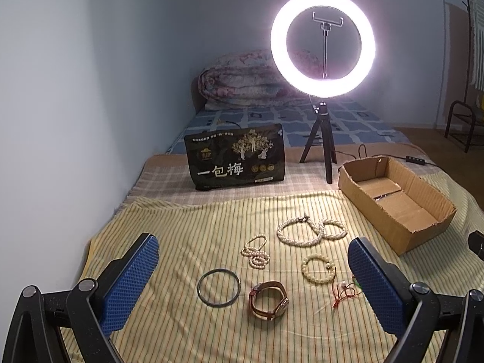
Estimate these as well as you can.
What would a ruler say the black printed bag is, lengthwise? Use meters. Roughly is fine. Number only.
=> 0.24
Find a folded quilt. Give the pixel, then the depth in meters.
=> 243,83, 1.24 m
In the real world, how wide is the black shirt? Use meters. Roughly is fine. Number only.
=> no black shirt in view
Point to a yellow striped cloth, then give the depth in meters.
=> 212,341, 0.26 m
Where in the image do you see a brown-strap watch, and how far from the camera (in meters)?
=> 269,300, 0.31 m
